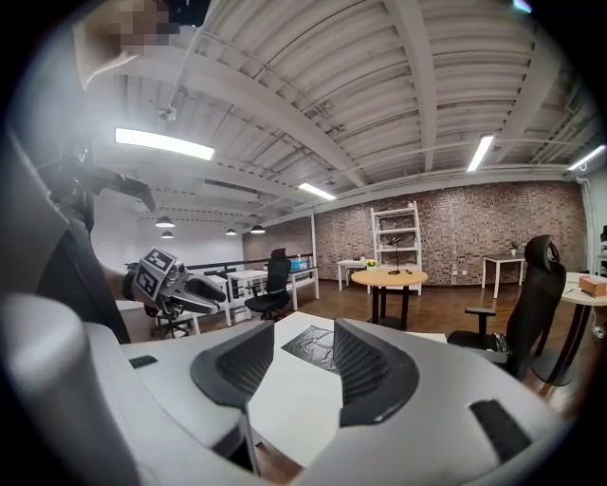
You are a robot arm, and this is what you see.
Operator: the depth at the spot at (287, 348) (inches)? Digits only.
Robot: 19.9
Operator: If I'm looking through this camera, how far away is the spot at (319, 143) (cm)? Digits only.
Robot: 179.7
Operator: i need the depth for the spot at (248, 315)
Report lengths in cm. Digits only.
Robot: 231.6
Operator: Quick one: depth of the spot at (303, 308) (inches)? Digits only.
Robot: 104.7
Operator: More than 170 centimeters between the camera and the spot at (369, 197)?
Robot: Yes
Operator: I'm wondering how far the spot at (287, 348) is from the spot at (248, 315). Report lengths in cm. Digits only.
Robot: 220.4
